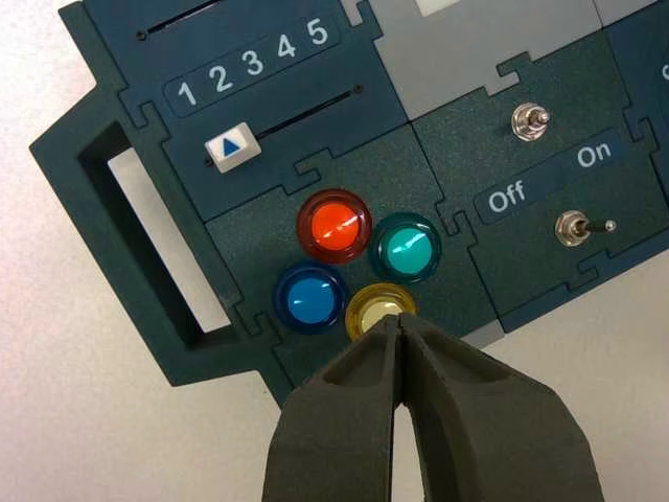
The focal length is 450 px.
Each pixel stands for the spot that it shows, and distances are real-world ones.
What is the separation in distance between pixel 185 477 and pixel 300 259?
194mm

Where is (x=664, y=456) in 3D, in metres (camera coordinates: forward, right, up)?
(0.316, 0.245, -0.153)

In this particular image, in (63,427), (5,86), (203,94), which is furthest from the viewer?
(63,427)

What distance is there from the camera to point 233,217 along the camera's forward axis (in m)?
0.195

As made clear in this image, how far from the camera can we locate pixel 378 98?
192 millimetres

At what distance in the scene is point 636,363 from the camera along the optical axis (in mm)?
305

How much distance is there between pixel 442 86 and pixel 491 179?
4.6 cm

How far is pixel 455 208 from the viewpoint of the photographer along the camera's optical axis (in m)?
0.199

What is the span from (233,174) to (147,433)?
19.6cm

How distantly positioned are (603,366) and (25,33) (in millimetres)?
418

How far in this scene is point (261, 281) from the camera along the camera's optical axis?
19.9 centimetres

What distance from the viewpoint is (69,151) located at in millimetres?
190

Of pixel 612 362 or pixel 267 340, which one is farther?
pixel 612 362

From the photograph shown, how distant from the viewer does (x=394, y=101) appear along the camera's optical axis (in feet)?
0.633

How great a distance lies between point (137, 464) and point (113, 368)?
0.216ft

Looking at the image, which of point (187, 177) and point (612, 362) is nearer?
point (187, 177)

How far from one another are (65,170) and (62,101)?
0.107 meters

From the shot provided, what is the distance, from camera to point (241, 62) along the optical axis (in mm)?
188

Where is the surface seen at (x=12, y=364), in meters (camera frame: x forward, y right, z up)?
(0.286, -0.194, -0.069)

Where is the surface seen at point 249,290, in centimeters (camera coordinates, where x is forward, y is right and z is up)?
(19.9, -3.6, -1.7)

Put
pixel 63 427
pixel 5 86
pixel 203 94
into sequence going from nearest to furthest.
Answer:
1. pixel 203 94
2. pixel 5 86
3. pixel 63 427

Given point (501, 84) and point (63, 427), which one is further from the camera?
point (63, 427)

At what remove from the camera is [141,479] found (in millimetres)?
299
